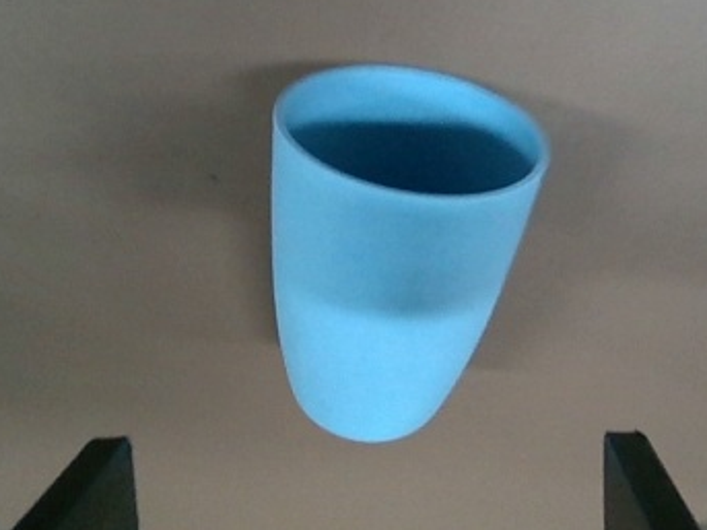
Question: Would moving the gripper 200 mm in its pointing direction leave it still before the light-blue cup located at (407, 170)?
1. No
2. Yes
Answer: 1. No

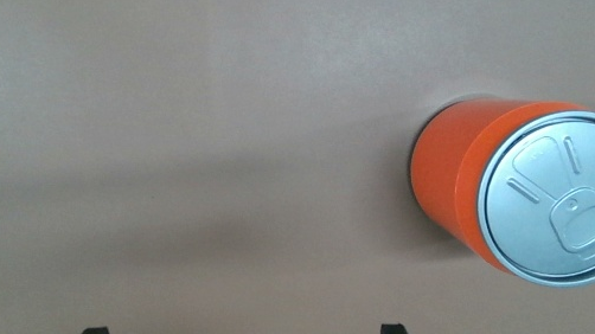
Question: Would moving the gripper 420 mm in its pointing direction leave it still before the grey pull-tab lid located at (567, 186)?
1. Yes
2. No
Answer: 2. No

